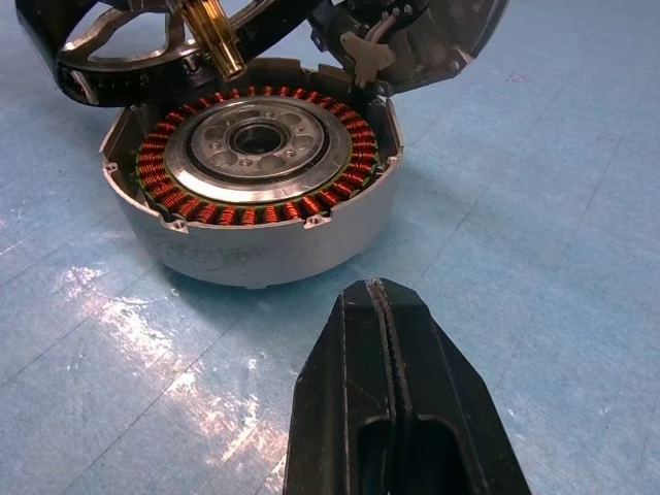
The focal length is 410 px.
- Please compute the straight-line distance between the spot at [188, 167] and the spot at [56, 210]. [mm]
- 64 mm.
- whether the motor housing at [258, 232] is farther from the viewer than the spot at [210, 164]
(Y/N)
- N.
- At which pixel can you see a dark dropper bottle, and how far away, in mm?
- Not in frame.
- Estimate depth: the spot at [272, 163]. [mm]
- 137 mm.
